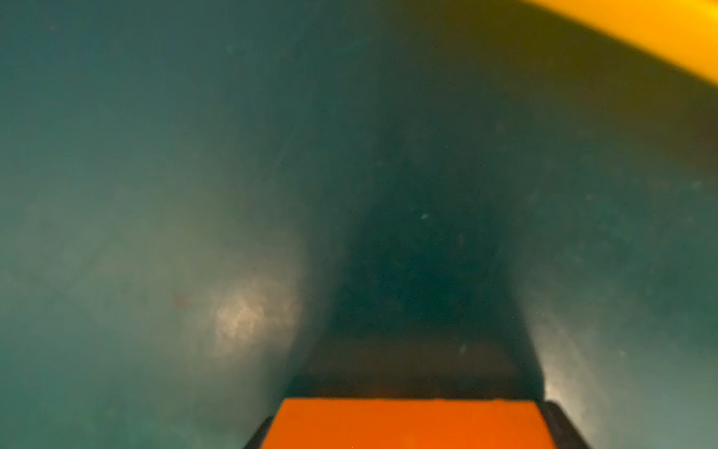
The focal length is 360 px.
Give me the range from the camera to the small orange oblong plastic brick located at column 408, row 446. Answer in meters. ~0.08 metres.
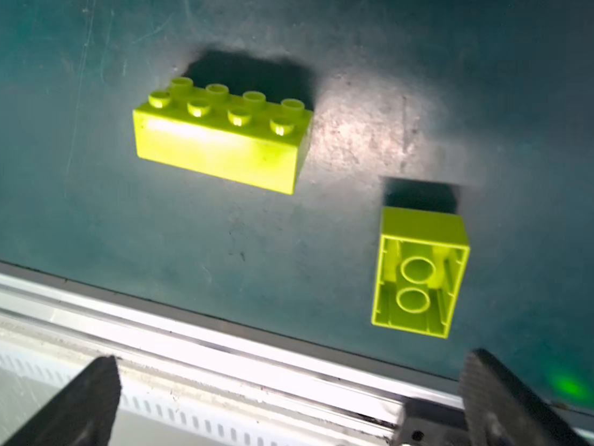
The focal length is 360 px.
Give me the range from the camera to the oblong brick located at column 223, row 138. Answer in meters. ~0.12 metres.
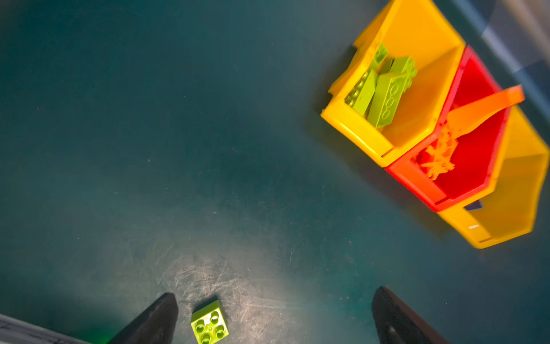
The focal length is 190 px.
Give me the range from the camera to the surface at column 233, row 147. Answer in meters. ~0.24 metres.
